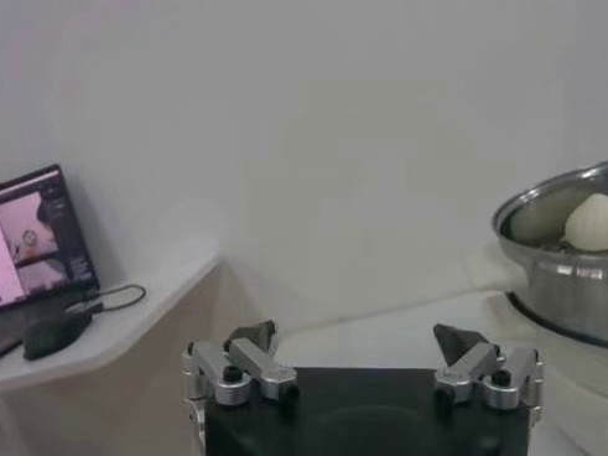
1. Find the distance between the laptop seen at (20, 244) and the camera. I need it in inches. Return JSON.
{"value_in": 34.1}
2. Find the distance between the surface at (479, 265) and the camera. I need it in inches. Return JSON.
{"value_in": 14.9}
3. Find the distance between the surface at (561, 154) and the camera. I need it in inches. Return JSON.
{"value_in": 25.6}
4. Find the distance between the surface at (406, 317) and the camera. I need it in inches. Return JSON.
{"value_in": 28.5}
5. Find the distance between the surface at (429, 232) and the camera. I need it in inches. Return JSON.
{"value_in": 28.8}
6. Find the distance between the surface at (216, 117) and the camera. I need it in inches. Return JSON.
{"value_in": 30.0}
